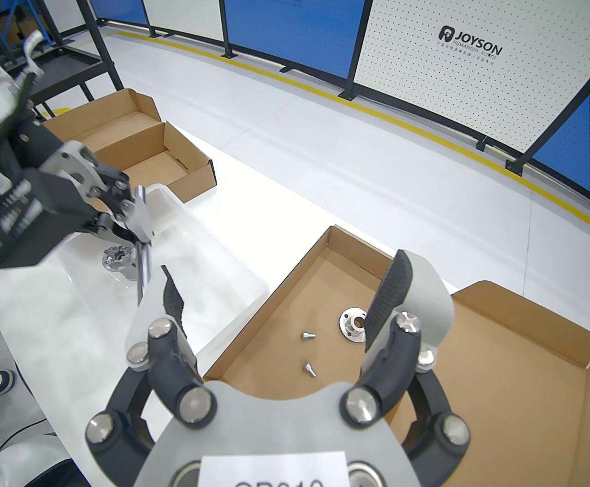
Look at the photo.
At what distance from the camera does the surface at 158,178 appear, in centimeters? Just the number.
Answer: 51.9
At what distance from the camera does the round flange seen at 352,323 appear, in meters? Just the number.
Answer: 0.347
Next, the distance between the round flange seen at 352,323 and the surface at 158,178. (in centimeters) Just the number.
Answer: 53.0
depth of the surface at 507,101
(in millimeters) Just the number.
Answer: 1131
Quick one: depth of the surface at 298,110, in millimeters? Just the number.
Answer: 1471
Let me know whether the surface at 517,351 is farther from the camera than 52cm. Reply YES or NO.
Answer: NO
